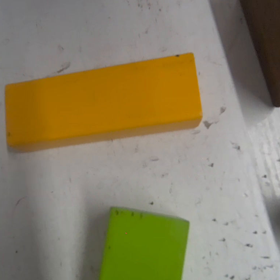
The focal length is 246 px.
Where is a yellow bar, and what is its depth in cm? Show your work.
Position in the image: (101, 102)
Opposite edges: (5, 119), (199, 89)
Apparent size = sqrt((199 - 5)^2 + (119 - 89)^2) = 196 px
Real size ≈ 9.0 cm
Distance from the camera = focal length * real size / apparent size = 246 * 9.0 / 196 = 11.3 cm
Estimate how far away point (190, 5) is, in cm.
12.8
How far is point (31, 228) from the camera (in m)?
0.12
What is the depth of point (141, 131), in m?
0.12
